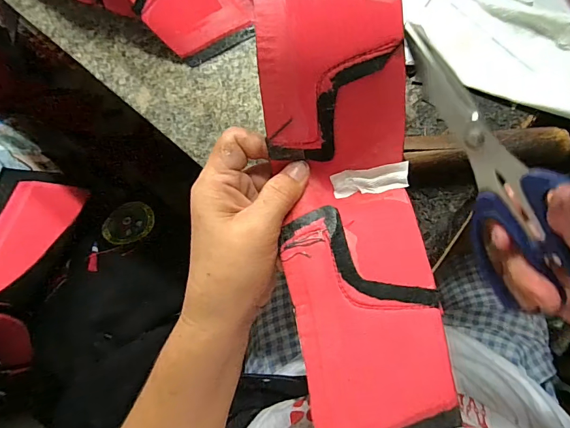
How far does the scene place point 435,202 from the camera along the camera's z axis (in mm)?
322

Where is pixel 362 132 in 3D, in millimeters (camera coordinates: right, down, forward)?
(48, -50, 233)

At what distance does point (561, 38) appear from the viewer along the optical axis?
0.320 meters

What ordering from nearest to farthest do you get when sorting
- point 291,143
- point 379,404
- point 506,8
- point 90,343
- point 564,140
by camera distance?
point 379,404, point 291,143, point 564,140, point 506,8, point 90,343

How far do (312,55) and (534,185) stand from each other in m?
0.136

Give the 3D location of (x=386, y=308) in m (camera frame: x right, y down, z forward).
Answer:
(0.054, 0.049, 0.204)

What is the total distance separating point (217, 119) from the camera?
0.331m

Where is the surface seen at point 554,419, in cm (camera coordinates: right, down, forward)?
(25.2, 19.1, 35.2)

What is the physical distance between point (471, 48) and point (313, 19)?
0.671ft

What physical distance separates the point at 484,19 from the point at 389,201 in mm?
227

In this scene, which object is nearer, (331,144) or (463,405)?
(331,144)

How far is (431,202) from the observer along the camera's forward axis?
12.70 inches

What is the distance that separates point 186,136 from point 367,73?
0.572 feet

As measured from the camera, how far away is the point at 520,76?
12.81 inches

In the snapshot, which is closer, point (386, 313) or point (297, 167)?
point (386, 313)

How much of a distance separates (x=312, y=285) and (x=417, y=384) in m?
0.074

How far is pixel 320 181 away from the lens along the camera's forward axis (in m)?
0.259

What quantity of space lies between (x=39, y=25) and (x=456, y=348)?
488 mm

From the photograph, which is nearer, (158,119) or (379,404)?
(379,404)

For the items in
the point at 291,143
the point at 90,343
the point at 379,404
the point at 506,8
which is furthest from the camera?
the point at 90,343

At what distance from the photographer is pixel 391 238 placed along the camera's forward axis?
0.720 ft

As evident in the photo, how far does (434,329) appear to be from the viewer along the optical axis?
0.621ft

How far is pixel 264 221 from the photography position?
0.230 m
